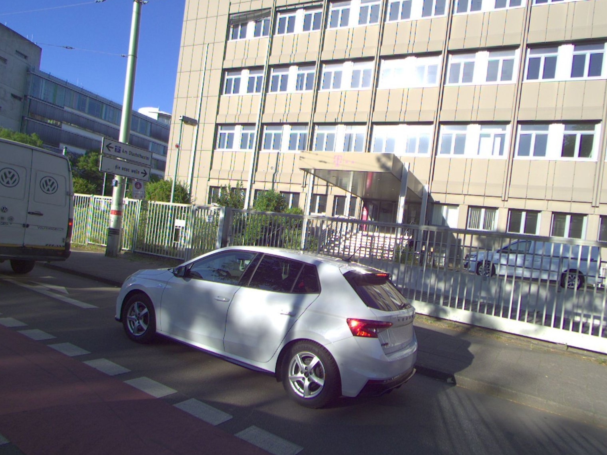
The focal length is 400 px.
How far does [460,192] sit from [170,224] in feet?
61.8

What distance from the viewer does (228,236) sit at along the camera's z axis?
1222cm

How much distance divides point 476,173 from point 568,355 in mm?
20317

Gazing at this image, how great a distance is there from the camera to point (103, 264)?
11.6m

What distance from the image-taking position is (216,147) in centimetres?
3499

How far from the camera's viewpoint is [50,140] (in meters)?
66.1

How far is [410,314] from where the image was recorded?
4096mm

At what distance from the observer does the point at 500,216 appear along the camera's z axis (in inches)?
957

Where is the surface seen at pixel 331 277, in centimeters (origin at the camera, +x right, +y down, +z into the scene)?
(29, 48, 398)

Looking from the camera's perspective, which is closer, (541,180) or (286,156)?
(541,180)

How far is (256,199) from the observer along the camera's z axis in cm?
3284

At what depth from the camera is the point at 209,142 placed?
3514 cm

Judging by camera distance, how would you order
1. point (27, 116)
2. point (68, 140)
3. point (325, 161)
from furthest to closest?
point (68, 140) > point (27, 116) > point (325, 161)

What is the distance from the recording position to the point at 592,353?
6.82 metres

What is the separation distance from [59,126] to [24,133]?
22.1 feet

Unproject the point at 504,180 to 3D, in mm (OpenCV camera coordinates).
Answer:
(12582, -2829, 24433)

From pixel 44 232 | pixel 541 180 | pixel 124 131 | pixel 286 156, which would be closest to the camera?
pixel 44 232

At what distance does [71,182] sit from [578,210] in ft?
82.3

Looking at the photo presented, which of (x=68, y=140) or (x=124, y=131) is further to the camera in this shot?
(x=124, y=131)

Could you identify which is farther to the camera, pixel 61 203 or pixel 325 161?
pixel 325 161

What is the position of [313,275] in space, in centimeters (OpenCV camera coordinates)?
(11, 49, 416)

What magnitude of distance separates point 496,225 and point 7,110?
68614mm

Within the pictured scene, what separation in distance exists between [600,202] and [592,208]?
48 cm
